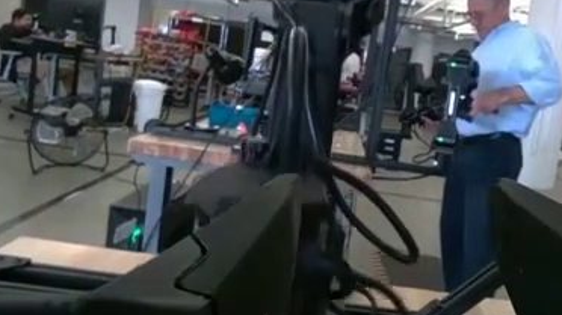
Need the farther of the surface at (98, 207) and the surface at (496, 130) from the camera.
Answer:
surface at (98, 207)
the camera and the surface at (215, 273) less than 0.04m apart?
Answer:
Nope.
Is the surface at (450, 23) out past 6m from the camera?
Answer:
Nope.
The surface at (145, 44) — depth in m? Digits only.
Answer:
4.70
